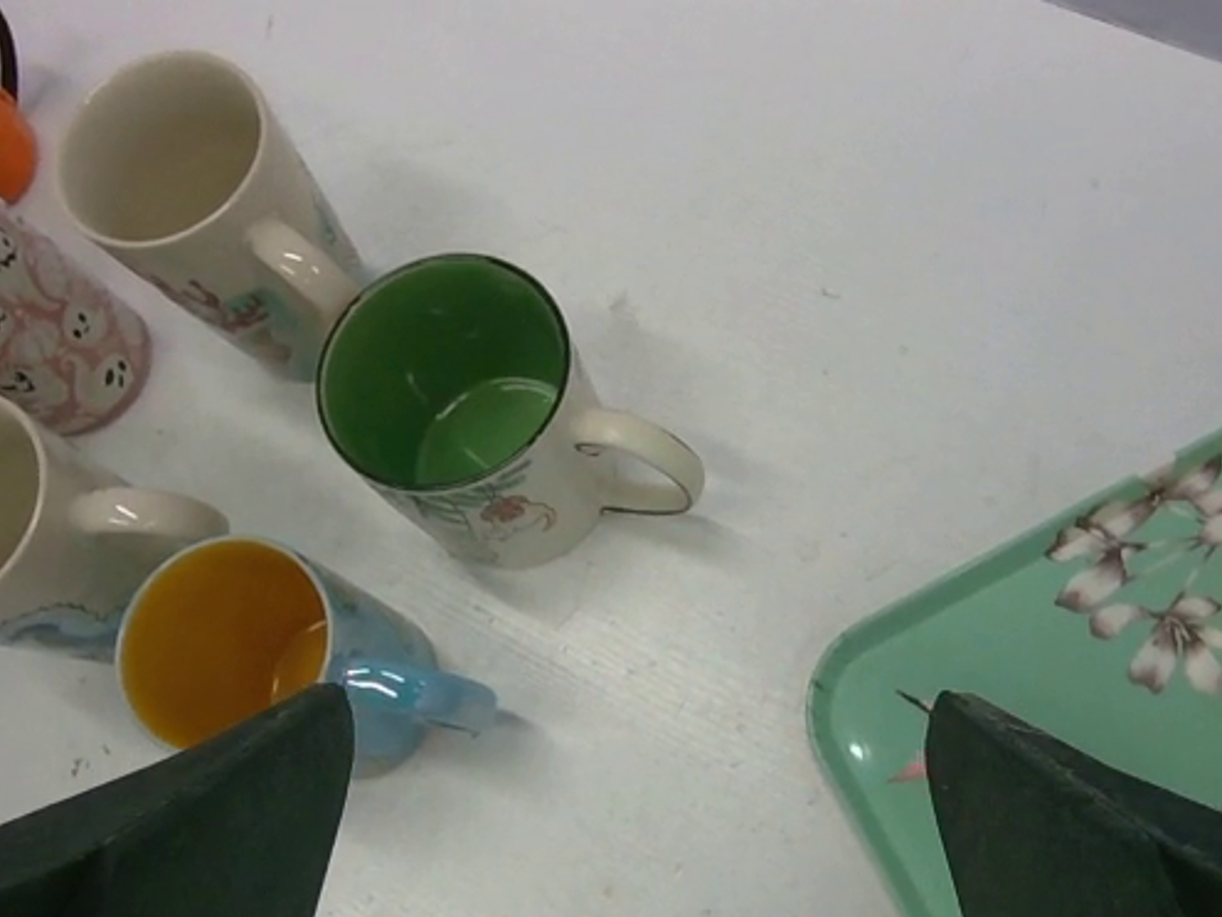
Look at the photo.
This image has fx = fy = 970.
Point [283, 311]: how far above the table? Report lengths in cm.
7

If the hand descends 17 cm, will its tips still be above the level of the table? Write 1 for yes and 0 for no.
1

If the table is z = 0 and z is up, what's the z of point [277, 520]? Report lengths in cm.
0

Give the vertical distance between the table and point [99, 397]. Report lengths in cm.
2

